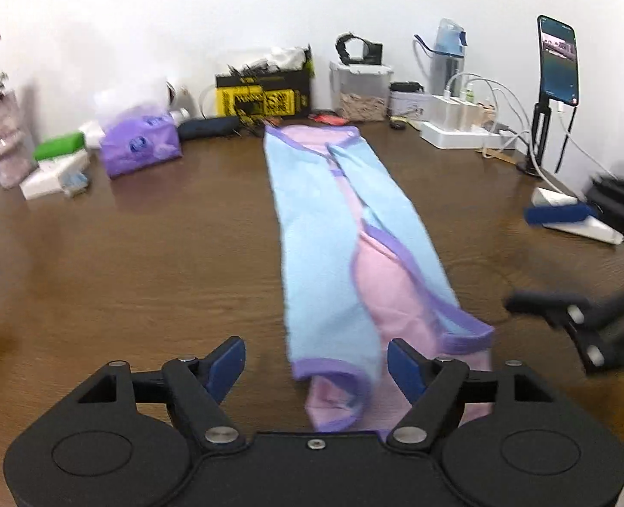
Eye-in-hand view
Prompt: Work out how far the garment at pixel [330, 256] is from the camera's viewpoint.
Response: Approximately 10.5 inches.

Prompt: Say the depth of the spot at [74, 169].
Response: Close to 19.3 inches.

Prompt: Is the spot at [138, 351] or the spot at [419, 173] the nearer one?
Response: Closer: the spot at [138, 351]

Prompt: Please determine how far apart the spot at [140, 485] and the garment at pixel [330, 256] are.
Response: Somewhere around 9.3 inches.

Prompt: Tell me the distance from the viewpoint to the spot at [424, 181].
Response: The spot at [424, 181] sits about 16.1 inches away.

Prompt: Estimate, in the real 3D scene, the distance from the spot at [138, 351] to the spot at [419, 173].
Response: ~16.0 inches

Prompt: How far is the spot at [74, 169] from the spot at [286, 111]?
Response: It's about 17.8 inches.

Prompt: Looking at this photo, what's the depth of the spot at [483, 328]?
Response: Looks like 7.9 inches.

